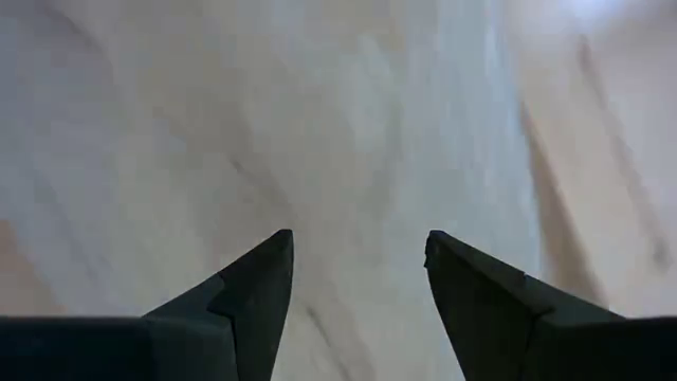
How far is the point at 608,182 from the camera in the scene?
187 mm

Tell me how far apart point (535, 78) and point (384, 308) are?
144 mm

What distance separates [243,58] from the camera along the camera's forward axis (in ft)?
0.542

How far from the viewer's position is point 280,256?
8.6 cm

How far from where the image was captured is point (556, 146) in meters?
0.183

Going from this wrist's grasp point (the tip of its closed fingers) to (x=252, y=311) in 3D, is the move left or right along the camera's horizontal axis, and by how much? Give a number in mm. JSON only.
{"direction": "left", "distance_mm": 27}

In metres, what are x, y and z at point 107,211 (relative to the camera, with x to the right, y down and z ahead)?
(-0.110, 0.009, 0.163)

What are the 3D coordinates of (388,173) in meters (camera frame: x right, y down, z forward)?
(0.026, -0.010, 0.175)

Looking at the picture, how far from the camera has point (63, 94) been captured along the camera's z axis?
158 mm

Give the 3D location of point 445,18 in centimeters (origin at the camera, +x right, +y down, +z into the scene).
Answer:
(5.5, -8.8, 17.3)

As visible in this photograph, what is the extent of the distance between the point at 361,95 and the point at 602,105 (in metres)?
0.132

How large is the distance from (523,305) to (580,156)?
0.529ft

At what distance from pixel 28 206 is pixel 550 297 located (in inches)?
8.22

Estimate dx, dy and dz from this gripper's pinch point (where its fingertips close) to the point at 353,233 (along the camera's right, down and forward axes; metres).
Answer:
(-0.002, 0.002, 0.065)

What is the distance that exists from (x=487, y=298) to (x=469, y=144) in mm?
121

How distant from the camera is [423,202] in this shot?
17.7cm

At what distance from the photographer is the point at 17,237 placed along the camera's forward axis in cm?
16.0

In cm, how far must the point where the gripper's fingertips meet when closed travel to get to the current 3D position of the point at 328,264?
6.9

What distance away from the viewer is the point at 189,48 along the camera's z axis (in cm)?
16.3

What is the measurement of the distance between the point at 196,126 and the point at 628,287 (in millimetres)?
248

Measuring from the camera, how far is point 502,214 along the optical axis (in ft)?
0.596

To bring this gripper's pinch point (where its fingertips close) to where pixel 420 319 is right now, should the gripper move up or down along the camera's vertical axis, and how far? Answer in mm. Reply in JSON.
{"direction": "down", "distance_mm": 48}
